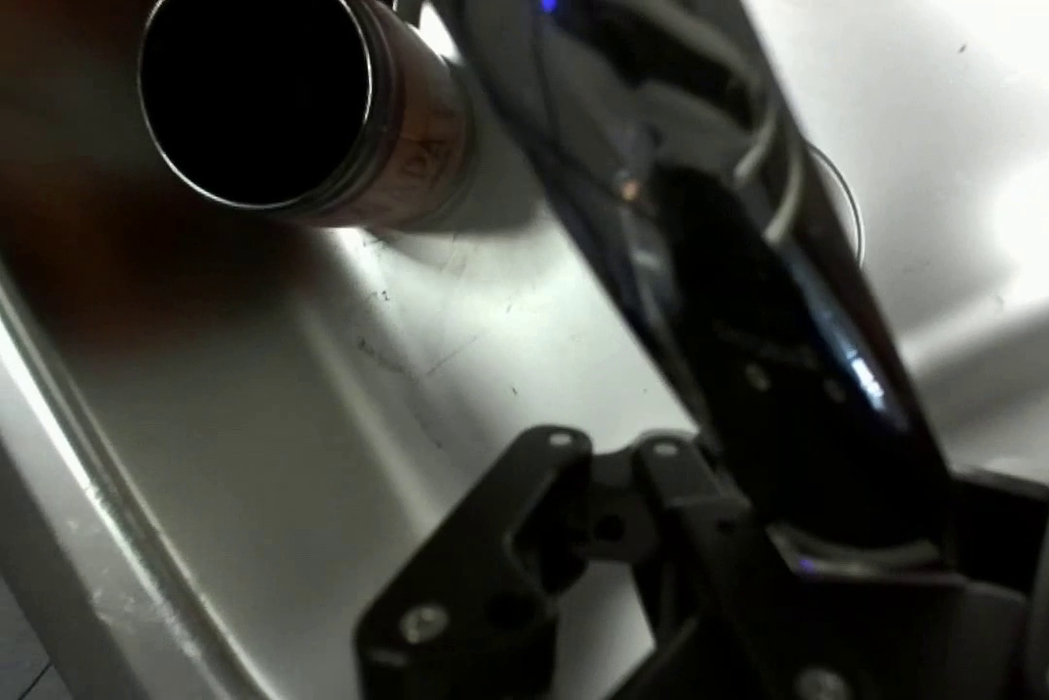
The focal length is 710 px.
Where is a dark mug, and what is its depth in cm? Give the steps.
Pixel: (308, 108)
Edge pixels: (143, 113), (468, 113)
Apparent span = 468 − 143 = 325 px
Actual span ≈ 12.9 cm
Depth = focal length × actual span ÷ apparent span = 710 × 12.9 ÷ 325 = 28.2 cm
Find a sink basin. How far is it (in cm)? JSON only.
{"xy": [253, 438], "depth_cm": 29.6}
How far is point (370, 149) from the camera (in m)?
0.262
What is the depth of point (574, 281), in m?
0.371
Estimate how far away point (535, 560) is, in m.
0.102
